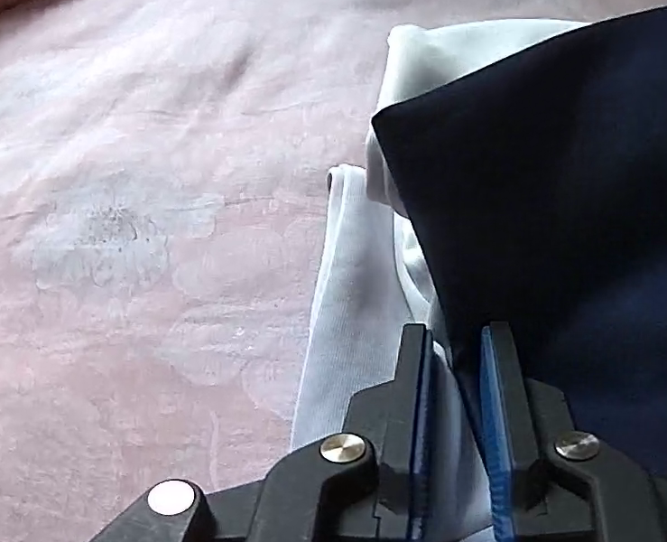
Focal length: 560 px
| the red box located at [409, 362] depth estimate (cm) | red box not visible |
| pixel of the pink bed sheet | [43, 228] |
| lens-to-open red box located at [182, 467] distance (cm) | no open red box in this image |
